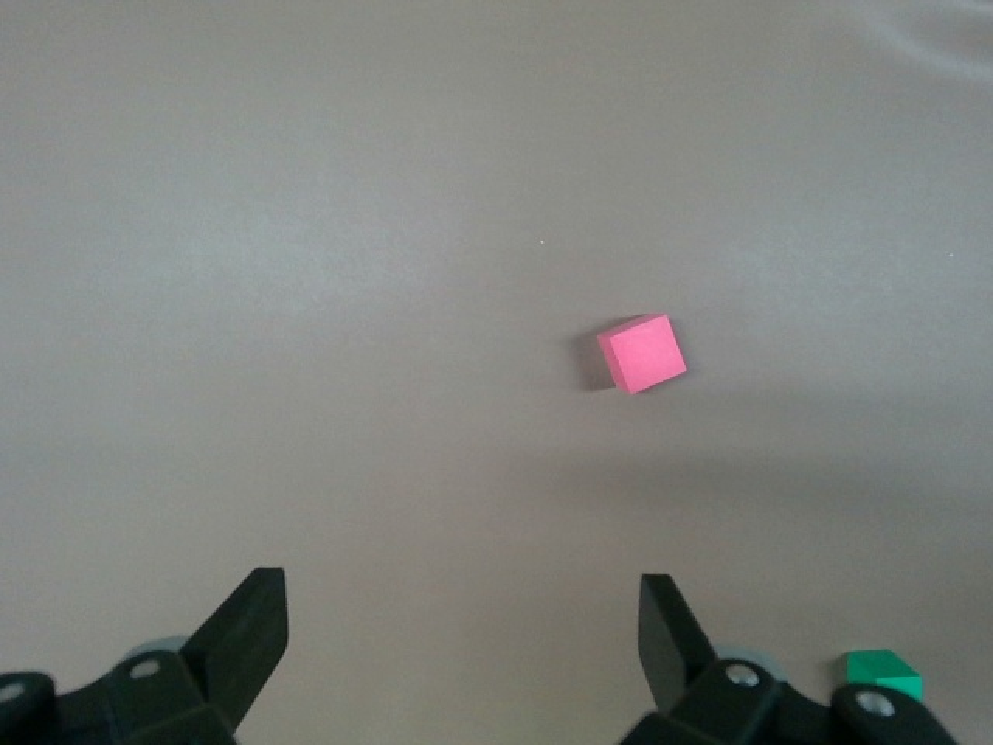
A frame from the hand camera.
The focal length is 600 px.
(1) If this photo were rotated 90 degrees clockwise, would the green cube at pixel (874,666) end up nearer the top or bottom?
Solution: bottom
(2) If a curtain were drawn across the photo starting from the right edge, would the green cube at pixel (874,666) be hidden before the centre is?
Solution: yes
